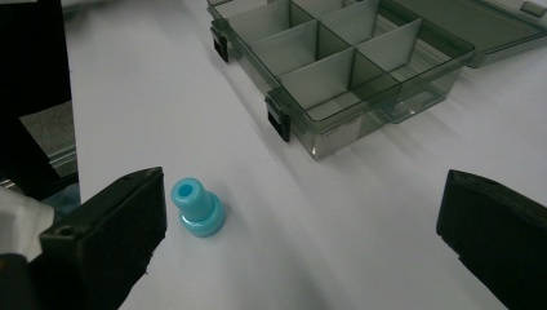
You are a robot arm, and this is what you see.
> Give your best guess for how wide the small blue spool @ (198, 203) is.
2.3 cm.
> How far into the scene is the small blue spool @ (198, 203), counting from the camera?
15.2 cm.
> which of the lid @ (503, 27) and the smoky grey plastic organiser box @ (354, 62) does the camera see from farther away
The lid.
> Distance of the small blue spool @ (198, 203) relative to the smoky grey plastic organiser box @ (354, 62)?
15.1 cm.
